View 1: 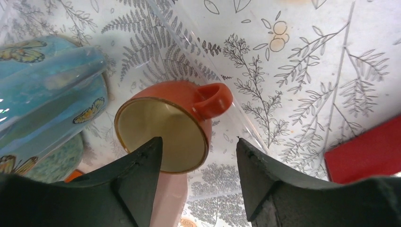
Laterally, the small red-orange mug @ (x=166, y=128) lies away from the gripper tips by 2.3 cm left.
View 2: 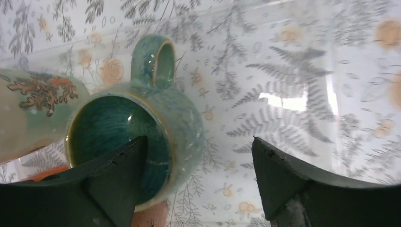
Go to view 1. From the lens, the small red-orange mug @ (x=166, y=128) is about 14.8 cm away.
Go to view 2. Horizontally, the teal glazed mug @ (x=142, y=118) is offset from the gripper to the left.
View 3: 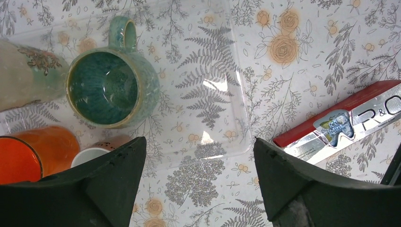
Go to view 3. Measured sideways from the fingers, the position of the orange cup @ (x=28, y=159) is 21.9 cm left.
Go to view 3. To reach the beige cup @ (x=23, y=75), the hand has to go left.
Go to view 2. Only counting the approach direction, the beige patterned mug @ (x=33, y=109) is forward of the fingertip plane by 3.3 cm.
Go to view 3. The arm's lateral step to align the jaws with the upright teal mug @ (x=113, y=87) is 13.3 cm left.
